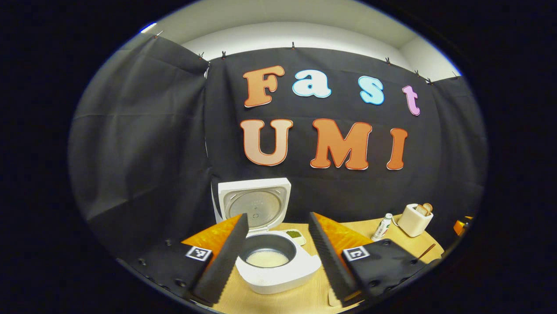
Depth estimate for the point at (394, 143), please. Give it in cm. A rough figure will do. ~65 cm.
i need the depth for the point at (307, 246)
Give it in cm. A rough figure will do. ~51 cm.
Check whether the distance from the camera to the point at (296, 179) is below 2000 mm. Yes.
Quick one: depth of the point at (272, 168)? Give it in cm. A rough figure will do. ~86 cm.
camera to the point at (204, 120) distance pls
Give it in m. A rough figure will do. ~0.94 m.
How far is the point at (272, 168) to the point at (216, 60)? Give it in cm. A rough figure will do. ~122 cm.
